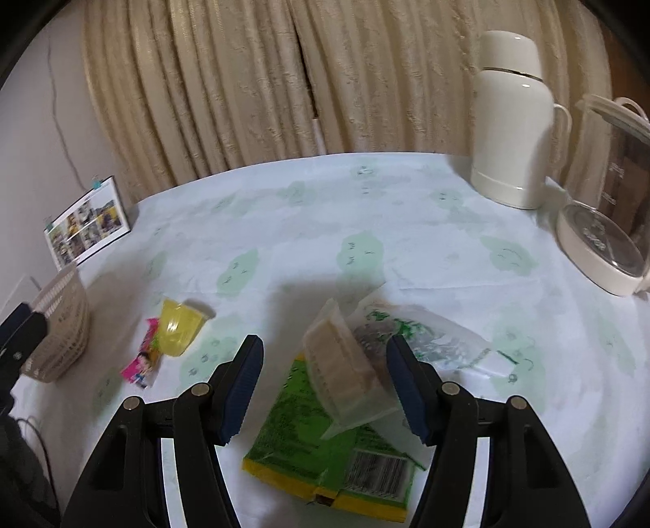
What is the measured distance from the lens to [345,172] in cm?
38.4

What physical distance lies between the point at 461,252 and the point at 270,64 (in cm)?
80.0

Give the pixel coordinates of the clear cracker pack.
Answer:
(345,378)

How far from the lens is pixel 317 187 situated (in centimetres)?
36.0

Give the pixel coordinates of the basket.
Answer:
(61, 325)

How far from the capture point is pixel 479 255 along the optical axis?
0.201 meters

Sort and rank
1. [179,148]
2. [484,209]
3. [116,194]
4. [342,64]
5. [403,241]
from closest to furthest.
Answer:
[403,241], [484,209], [116,194], [342,64], [179,148]

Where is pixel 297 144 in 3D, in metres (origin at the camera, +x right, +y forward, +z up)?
(-0.088, 0.766, 0.450)

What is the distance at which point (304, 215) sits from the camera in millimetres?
305

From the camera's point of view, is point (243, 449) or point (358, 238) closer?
point (243, 449)

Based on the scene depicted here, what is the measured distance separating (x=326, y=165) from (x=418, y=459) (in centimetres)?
41.3

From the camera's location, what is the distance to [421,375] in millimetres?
81

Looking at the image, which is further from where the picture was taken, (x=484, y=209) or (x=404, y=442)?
(x=484, y=209)

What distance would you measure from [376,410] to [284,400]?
52 mm

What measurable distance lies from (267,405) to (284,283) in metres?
0.110

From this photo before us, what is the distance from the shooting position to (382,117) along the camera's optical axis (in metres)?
0.715

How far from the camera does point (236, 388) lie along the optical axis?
3.08 inches

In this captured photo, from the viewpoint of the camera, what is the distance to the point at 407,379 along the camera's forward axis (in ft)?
0.269

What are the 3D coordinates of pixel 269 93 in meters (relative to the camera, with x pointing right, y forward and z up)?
(-0.175, 0.628, 0.585)
